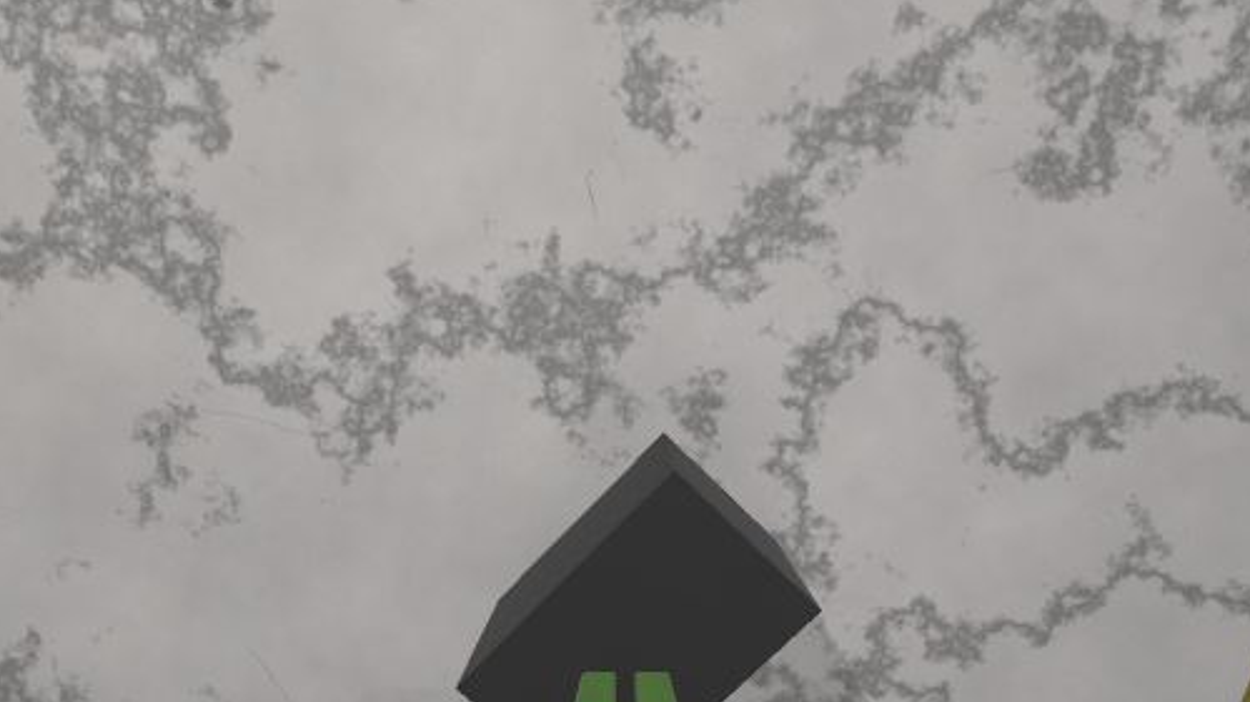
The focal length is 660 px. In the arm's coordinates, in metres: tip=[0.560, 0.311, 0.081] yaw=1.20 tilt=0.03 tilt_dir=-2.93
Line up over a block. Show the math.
Block: pixel (640, 605)
Spot straight below the gripper: (626, 647)
Gap right in the picture: about 0.003 m
Gap up in the picture: about 0.012 m
Picture right, in the arm's axes = (cos(yaw), sin(yaw)) = (cos(1.20), sin(1.20)) = (0.362, 0.932)
Picture up, in the arm's axes = (-sin(yaw), cos(yaw)) = (-0.932, 0.362)
Move = gap right * picture right + gap up * picture up = 0.003 * (0.362, 0.932) + 0.012 * (-0.932, 0.362) = (-0.010, 0.007) m
Target = tip + move = (0.560, 0.311) + (-0.010, 0.007) = (0.550, 0.318) m
Length of the move = sqrt((-0.010)^2 + 0.007^2) = 0.012 m
Lined up before the move (within 0.02 m)? 0.012 < 0.02, so yes
